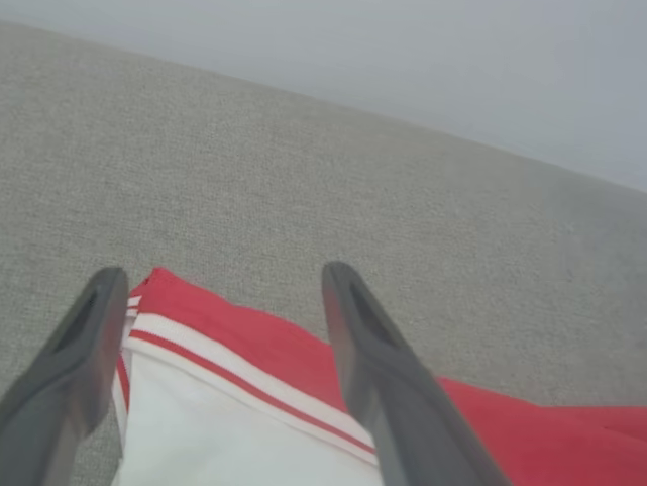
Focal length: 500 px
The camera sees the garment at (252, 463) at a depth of 20 centimeters.
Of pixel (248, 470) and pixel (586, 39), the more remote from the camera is pixel (586, 39).
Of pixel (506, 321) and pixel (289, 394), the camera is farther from pixel (506, 321).
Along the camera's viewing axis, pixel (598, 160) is 80 centimeters out.
